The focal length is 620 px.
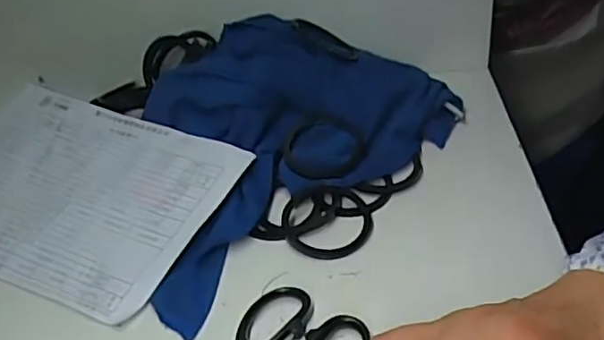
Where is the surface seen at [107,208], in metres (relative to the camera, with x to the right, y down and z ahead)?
(-0.124, 0.025, 0.421)

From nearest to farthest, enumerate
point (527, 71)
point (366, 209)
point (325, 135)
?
1. point (366, 209)
2. point (325, 135)
3. point (527, 71)

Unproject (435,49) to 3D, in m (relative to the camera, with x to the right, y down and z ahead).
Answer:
(0.117, -0.105, 0.543)

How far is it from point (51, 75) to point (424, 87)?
33.7 centimetres

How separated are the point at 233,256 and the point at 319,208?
0.066 m

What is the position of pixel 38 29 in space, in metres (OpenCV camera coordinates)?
(-0.222, -0.119, 0.570)

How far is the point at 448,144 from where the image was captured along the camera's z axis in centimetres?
45.0

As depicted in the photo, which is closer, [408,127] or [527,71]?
[408,127]

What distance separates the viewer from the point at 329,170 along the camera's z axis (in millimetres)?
424

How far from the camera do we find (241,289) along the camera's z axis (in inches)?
14.44

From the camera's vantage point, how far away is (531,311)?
0.256 meters

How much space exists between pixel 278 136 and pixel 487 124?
16.5cm

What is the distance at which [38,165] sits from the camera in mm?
466

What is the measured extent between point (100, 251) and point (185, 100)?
124 millimetres

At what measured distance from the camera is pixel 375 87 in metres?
0.473

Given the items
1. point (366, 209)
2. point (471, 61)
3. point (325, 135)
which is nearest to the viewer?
point (366, 209)

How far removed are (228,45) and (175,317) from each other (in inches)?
8.03

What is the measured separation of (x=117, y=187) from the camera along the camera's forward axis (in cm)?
43.2

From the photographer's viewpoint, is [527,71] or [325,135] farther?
[527,71]

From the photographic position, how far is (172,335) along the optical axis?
0.346m

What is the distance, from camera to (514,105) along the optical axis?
0.914 metres

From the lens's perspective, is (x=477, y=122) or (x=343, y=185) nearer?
(x=343, y=185)

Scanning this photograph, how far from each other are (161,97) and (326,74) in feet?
0.393
